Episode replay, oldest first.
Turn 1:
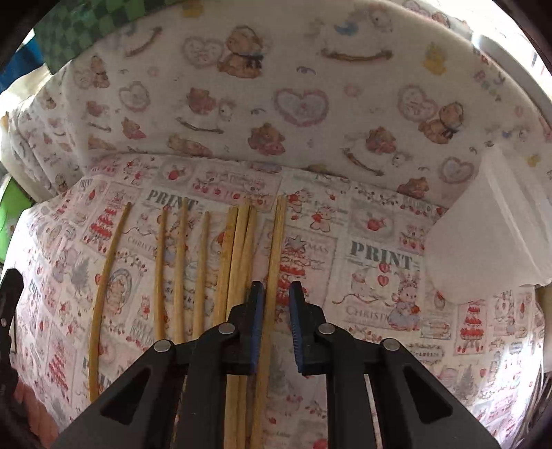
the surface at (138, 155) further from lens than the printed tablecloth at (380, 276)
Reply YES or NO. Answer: YES
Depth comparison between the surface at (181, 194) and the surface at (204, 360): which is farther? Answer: The surface at (181, 194)
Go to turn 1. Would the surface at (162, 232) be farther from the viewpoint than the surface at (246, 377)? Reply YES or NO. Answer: YES
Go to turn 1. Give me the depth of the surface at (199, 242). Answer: 14.6 centimeters
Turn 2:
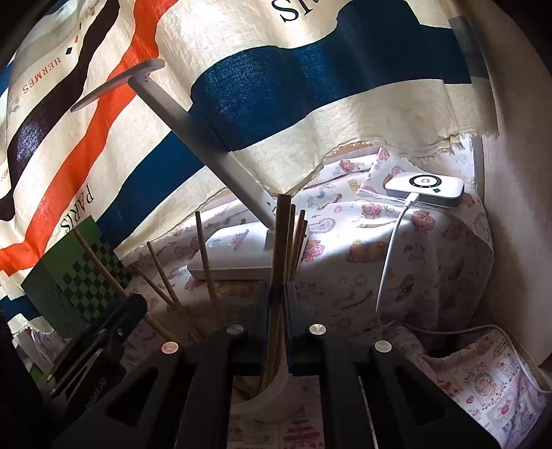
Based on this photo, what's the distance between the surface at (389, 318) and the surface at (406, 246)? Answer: 10.8 centimeters
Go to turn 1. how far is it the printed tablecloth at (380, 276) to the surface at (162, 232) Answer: 16.6 centimeters
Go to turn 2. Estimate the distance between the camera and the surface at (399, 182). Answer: 22.1 centimeters
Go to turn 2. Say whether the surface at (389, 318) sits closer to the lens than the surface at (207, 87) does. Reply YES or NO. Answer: NO
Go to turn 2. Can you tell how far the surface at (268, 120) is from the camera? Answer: 12.7 centimeters
